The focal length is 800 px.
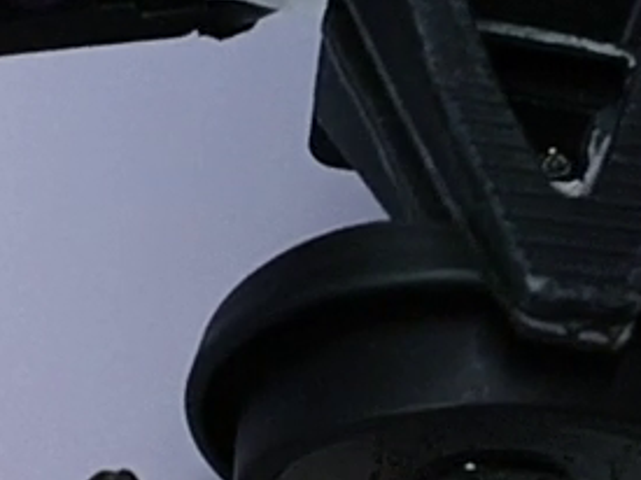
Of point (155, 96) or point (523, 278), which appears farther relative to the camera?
point (155, 96)

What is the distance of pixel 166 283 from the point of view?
0.696 meters

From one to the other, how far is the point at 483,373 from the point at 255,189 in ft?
2.186

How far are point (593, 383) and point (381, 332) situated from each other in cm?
2.5

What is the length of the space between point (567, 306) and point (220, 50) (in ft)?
2.236

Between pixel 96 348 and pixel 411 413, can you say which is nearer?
pixel 411 413

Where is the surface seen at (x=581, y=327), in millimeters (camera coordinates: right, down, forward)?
(28, 10, 84)

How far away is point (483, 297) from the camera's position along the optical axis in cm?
9.1

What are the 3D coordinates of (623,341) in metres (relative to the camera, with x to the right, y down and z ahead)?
(0.034, 0.012, 0.086)

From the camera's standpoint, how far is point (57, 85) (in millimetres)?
647

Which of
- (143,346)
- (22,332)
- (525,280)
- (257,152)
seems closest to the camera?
(525,280)

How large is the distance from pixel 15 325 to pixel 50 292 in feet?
0.134

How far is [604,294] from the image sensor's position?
84 mm

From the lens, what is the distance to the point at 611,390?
8.7 centimetres

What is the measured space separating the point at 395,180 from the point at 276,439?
0.041 m

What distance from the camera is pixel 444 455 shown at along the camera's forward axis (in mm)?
95

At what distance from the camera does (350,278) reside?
93 mm

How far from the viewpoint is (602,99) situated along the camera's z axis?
124mm

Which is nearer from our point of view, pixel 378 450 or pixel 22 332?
pixel 378 450

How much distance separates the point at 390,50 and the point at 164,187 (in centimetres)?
60.7

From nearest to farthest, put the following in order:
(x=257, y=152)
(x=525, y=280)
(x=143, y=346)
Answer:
(x=525, y=280), (x=143, y=346), (x=257, y=152)

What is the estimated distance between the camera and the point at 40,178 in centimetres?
64.1

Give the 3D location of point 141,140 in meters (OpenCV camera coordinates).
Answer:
(-0.159, -0.084, 0.688)
